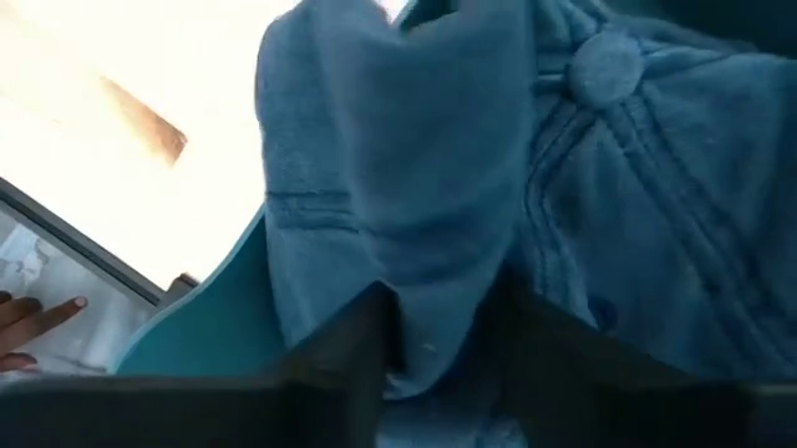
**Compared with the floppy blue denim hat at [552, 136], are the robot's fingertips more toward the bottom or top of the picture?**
Bottom

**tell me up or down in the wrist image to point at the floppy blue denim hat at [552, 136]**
Up

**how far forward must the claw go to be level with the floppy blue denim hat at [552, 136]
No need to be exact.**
~0.02 m

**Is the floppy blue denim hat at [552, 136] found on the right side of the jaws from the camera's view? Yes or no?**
Yes

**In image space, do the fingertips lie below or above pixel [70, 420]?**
Above

